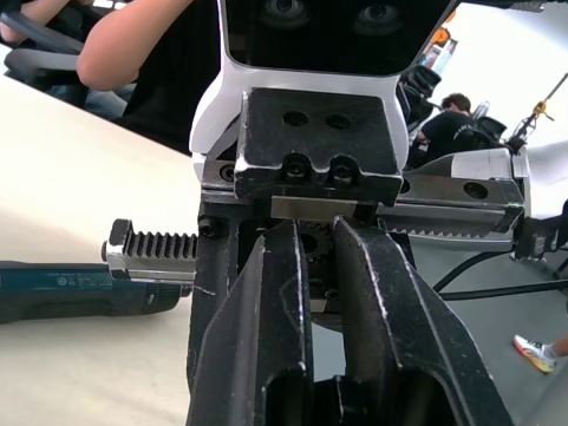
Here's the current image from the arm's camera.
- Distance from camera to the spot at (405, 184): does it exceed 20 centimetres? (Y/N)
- N
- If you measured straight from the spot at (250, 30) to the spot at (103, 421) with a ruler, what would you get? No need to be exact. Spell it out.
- twenty-five centimetres
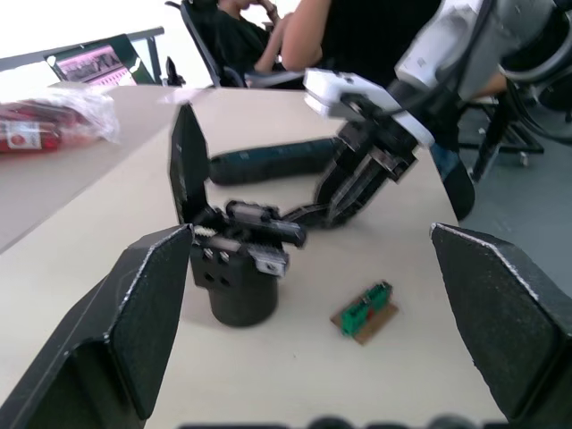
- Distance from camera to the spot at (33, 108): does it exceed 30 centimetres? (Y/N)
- Y
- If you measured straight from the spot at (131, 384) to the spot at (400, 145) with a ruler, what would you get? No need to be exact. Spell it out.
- twenty-five centimetres
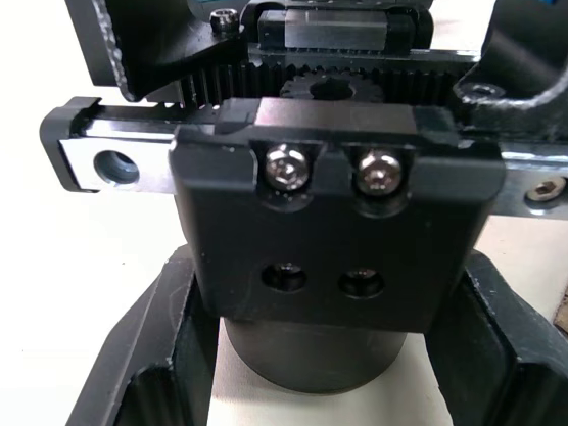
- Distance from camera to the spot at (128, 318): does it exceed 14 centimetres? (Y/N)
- N
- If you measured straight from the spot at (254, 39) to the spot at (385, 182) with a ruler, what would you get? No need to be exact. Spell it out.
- four centimetres
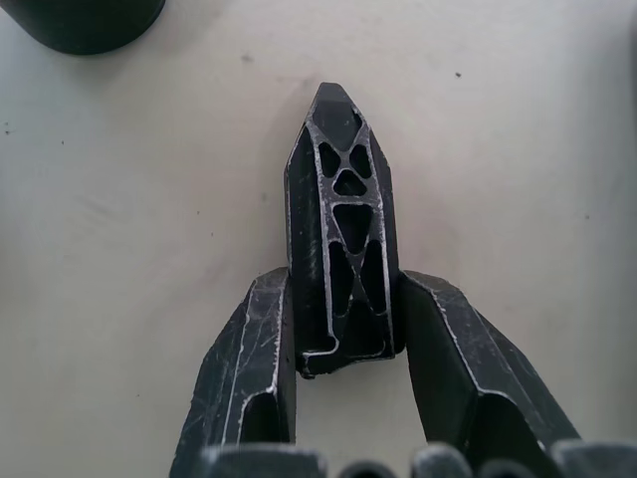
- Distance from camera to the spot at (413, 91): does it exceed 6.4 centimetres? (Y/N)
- Y
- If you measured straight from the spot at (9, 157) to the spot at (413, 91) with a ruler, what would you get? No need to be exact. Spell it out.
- eleven centimetres
